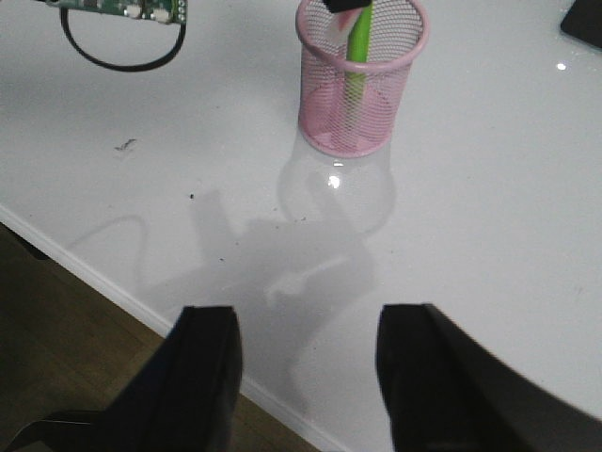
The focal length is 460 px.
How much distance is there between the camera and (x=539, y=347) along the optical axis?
30.6 centimetres

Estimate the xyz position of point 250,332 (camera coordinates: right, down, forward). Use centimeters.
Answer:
(-3.1, 7.7, 30.5)

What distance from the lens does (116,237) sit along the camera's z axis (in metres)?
0.34

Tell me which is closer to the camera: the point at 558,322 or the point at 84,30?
the point at 558,322

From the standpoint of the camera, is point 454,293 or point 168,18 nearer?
point 168,18

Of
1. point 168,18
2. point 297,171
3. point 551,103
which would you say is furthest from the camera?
point 551,103

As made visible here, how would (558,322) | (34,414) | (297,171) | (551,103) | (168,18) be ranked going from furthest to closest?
(34,414) > (551,103) > (297,171) > (558,322) > (168,18)

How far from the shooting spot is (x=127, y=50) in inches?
16.84

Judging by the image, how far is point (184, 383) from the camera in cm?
8.6

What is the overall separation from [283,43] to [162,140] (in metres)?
0.15

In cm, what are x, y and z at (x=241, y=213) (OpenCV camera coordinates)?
(-4.3, -0.1, 34.9)

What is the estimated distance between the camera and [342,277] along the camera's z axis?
0.33 metres

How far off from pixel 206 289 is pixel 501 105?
295 mm

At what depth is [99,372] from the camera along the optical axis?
3.229 feet

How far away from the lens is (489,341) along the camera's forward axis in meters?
0.31

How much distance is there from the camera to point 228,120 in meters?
0.39

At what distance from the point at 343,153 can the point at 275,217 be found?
0.256 feet

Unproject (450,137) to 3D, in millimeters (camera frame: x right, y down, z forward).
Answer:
(127, -65, 389)

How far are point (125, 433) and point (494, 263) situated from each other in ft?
1.01

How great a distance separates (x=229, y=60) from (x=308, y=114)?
0.12 metres

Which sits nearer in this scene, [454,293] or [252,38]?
[454,293]

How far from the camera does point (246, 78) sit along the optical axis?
41.6cm

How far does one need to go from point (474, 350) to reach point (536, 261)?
0.28 meters
